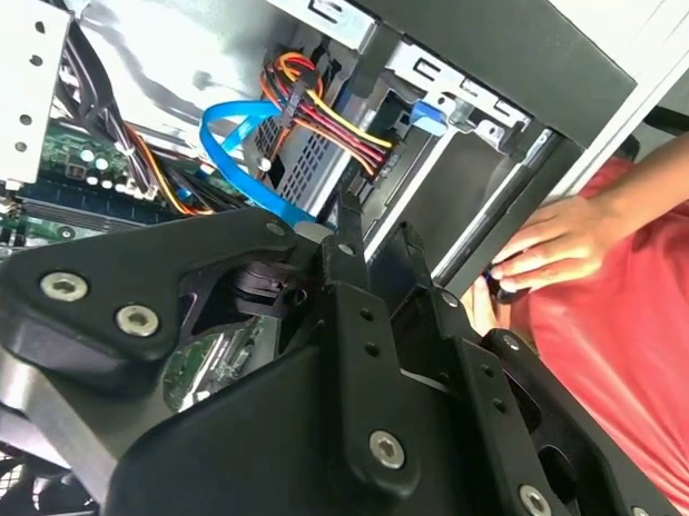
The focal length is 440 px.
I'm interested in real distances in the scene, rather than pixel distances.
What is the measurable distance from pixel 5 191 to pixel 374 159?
0.239m

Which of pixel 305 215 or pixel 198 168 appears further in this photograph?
pixel 198 168

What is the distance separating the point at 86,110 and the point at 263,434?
19.6 centimetres

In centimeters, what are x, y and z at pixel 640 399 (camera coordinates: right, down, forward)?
(42.8, 20.5, 63.6)

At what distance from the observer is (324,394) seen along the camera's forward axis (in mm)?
78

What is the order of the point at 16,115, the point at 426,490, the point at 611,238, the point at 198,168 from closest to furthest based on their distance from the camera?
1. the point at 426,490
2. the point at 16,115
3. the point at 198,168
4. the point at 611,238

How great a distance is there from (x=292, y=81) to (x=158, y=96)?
0.164m

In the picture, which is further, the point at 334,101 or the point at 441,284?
the point at 441,284

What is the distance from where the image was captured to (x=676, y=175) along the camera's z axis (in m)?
0.540

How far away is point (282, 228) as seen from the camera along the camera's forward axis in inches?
4.59

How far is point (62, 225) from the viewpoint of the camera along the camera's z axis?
1.053 ft

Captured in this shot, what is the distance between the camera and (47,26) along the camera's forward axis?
127 mm

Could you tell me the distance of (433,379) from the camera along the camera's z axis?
104mm

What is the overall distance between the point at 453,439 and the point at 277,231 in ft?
0.208

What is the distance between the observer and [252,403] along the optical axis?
0.233 ft

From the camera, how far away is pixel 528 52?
0.575 ft

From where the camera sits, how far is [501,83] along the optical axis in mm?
180

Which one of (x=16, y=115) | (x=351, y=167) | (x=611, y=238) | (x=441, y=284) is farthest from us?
(x=611, y=238)

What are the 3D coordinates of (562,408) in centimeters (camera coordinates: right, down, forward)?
(5.1, 3.5, 10.4)

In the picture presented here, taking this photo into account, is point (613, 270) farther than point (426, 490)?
Yes

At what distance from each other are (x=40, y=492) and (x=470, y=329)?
1.184 ft

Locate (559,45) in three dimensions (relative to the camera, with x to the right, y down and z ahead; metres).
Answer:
(0.087, -0.087, 0.178)

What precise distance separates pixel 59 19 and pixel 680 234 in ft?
2.572
